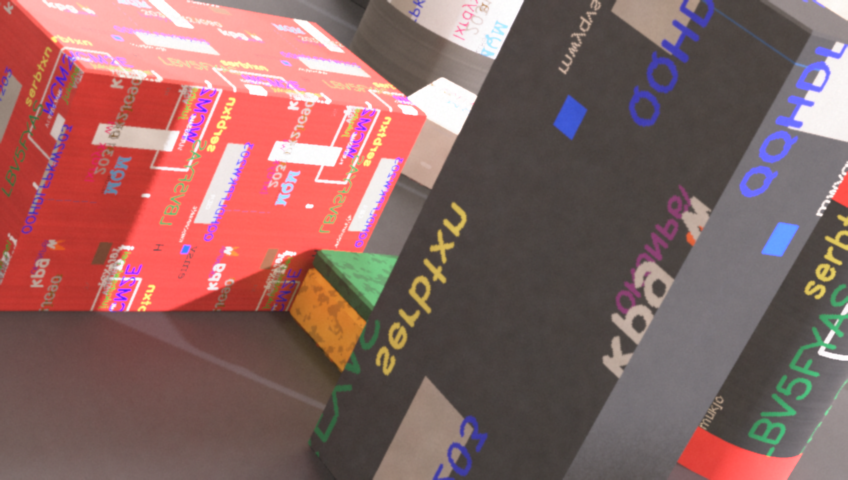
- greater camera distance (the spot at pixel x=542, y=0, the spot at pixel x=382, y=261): the spot at pixel x=382, y=261
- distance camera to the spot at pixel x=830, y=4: 396.7 centimeters
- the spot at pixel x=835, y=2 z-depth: 395.8 centimeters
